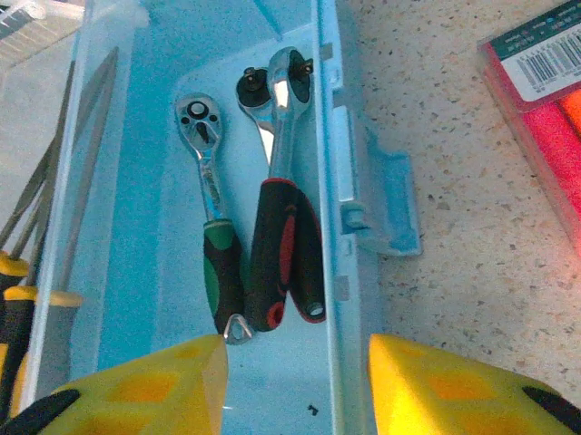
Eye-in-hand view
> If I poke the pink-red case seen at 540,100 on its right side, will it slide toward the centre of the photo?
Yes
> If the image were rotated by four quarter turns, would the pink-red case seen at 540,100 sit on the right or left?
Right
